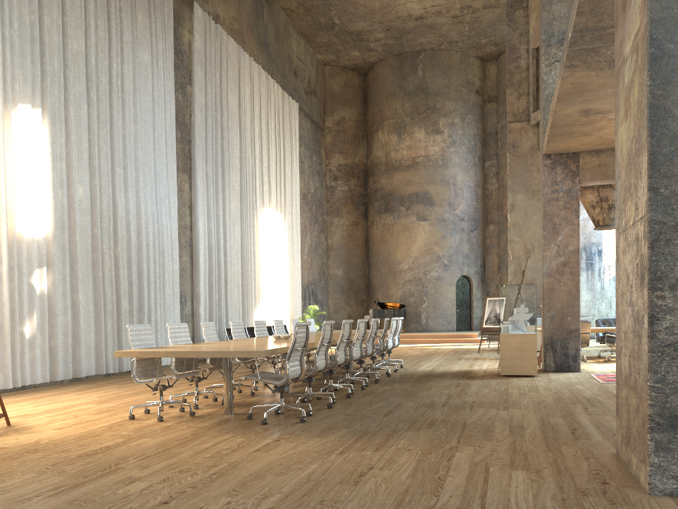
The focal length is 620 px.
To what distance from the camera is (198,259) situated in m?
15.1

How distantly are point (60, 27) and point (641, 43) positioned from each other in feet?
32.4

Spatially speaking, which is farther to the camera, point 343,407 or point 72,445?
point 343,407

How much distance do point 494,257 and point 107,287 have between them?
1835cm

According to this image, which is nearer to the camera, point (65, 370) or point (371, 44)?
point (65, 370)

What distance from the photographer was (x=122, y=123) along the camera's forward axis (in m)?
12.5

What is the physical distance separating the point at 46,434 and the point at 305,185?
1889 centimetres

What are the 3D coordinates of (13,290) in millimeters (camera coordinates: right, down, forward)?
(-4906, 550, 9320)

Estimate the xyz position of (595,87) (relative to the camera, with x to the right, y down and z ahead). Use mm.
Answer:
(3181, -2050, 8019)

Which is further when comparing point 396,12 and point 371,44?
point 371,44

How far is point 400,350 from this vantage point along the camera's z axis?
59.6ft

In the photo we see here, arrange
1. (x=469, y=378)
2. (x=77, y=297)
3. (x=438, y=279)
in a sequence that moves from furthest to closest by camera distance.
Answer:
(x=438, y=279)
(x=77, y=297)
(x=469, y=378)

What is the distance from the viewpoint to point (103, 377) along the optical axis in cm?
1140

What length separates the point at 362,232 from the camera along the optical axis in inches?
1080

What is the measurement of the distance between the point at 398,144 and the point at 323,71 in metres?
4.56

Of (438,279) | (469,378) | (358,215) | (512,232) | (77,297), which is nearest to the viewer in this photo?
(469,378)

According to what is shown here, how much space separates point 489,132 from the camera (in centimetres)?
2686

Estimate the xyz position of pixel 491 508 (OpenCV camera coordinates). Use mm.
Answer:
(841, 1394, 3265)

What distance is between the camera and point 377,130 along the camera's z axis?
26814mm

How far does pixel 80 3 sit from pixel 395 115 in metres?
16.2

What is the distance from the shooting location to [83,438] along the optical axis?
18.0 feet

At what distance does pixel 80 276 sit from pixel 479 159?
19.1 metres

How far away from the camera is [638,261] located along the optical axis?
3847mm
